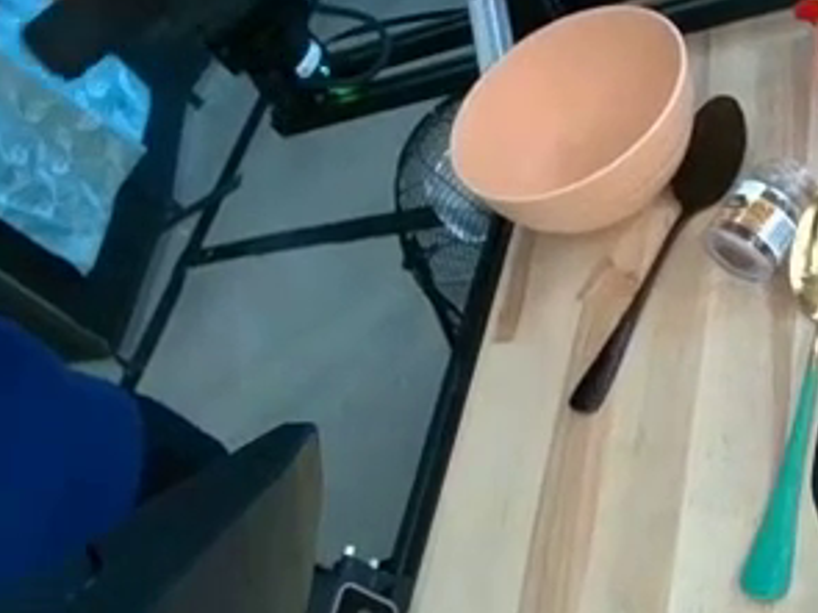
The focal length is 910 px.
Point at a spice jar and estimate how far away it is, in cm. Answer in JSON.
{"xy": [750, 234], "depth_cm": 44.6}
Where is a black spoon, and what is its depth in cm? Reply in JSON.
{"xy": [708, 173], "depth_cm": 51.8}
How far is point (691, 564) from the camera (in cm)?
40.6
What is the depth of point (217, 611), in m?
0.076
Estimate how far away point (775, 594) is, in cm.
37.9
